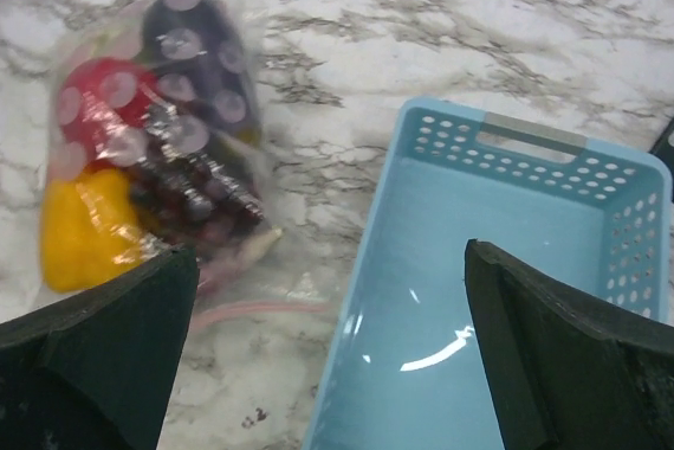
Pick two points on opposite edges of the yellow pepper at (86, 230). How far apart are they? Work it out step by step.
True size ≈ 6.2 cm
Endpoints: (40, 240), (138, 220)
Apparent size = √((138 − 40)² + (240 − 220)²) = 100 px
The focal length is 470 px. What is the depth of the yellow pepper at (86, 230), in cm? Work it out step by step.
Depth = focal length × true size / apparent size = 470 × 6.2 / 100 = 29.1 cm
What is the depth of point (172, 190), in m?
0.305
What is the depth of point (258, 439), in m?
0.353
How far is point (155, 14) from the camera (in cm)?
33.4
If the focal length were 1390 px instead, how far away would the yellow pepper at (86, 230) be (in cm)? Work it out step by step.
Depth = focal length × true size / apparent size = 1390 × 6.2 / 100 = 86.2 cm
